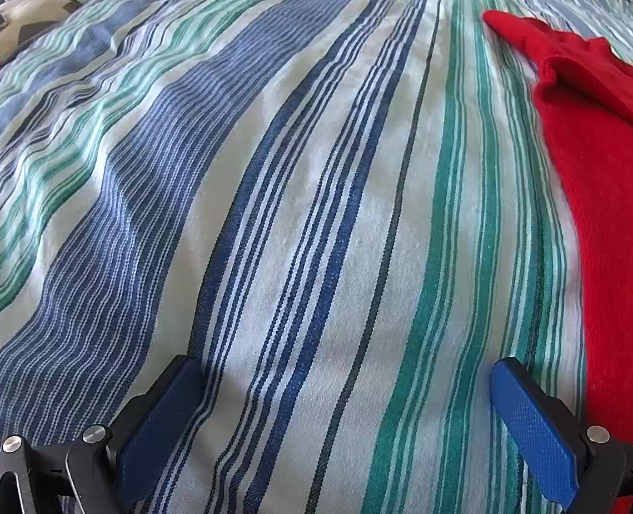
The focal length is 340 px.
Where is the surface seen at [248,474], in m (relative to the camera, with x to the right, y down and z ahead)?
(-0.018, 0.055, 0.073)

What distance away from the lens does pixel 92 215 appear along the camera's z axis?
11.3cm

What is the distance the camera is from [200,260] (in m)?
0.104

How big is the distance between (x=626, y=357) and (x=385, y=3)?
0.305 m

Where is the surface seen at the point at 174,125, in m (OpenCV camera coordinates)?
(-0.065, -0.059, 0.137)

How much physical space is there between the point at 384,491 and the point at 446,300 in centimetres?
5.8

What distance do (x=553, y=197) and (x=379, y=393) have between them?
0.113 m

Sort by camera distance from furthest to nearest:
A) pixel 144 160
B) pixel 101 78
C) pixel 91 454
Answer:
pixel 101 78 > pixel 144 160 > pixel 91 454

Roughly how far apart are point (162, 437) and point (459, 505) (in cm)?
7.9

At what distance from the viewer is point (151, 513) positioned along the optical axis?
6.7cm

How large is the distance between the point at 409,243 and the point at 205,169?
0.079m

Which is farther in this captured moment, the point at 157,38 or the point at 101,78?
the point at 157,38

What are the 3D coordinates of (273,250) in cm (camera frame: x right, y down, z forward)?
(-1.3, -0.2, 10.6)

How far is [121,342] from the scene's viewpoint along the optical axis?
0.089 metres

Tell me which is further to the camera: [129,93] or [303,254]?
[129,93]

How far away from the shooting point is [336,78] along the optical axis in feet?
0.515

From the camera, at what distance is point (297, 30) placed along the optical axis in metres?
0.190

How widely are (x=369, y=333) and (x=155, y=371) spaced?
62 millimetres

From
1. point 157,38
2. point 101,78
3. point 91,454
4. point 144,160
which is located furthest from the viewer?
point 157,38

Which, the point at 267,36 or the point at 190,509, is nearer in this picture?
the point at 190,509

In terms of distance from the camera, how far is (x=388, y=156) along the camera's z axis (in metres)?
0.128

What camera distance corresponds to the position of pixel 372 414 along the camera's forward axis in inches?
3.21

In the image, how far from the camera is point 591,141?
0.143 meters
